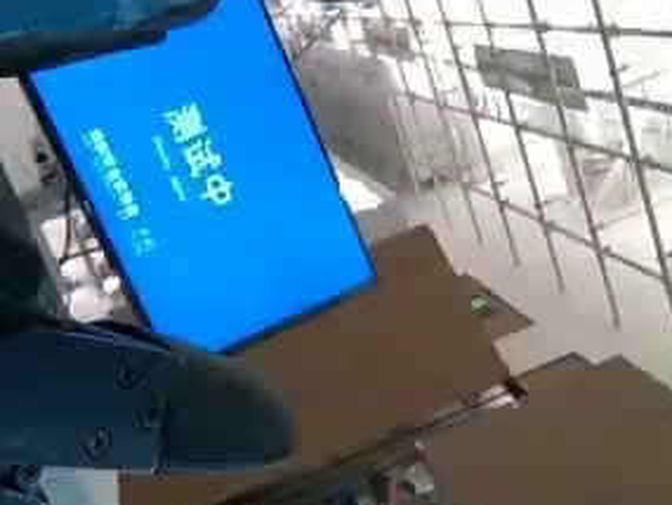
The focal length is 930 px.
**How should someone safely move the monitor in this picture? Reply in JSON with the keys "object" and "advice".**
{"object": "monitor", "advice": "Switch it off and unplug it, then hold it by the frame with both hands without pressing on the panel."}

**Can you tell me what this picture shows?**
A tilted view shows a lit screen with Chinese writing beside brown flat surfaces, with dark gripper parts at the left and a metal grid in the background.

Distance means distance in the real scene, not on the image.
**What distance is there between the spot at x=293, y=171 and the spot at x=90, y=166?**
0.27 meters or so.

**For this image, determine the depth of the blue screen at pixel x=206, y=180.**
That's 1.23 meters.

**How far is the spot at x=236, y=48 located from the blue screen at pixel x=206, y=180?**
Somewhere around 0.18 meters.

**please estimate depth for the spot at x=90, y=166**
Depth: 1.19 meters.

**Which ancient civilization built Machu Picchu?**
Machu Picchu was built by the Inca civilization in the 15th century.

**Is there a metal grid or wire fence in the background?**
Yes, on the right.

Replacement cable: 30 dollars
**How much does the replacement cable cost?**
30 dollars

